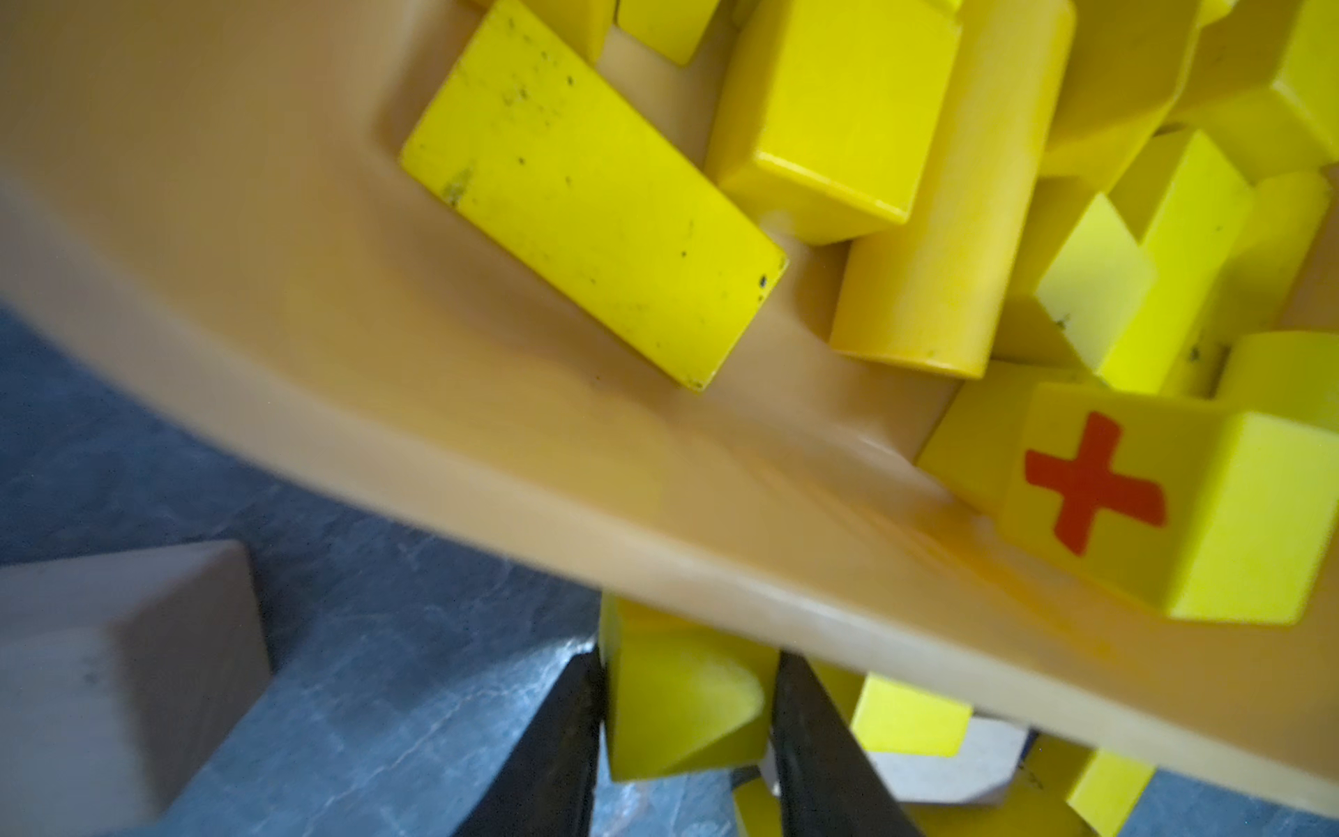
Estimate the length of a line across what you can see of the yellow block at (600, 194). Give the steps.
Real size ≈ 2.9 cm
Opposite edges: (539, 274), (652, 128)
Size in pixels = √((652 - 539)² + (274 - 128)²) = 185 px
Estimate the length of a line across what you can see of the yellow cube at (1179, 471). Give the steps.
Real size ≈ 2.8 cm
Opposite edges: (1144, 603), (1199, 400)
Size in pixels = √((1199 - 1144)² + (603 - 400)²) = 210 px
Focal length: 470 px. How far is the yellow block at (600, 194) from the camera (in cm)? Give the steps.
Depth = focal length × real size / size in pixels = 470 × 2.9 / 185 = 7.4 cm
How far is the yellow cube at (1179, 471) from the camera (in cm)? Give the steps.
Depth = focal length × real size / size in pixels = 470 × 2.8 / 210 = 6.3 cm
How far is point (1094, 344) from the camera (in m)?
0.10
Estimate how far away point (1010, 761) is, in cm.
13.0
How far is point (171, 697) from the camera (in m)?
0.07
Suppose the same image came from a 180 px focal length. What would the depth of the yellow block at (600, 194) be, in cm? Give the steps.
Depth = focal length × real size / size in pixels = 180 × 2.9 / 185 = 2.8 cm
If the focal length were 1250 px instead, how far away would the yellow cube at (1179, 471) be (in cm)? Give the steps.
Depth = focal length × real size / size in pixels = 1250 × 2.8 / 210 = 16.7 cm
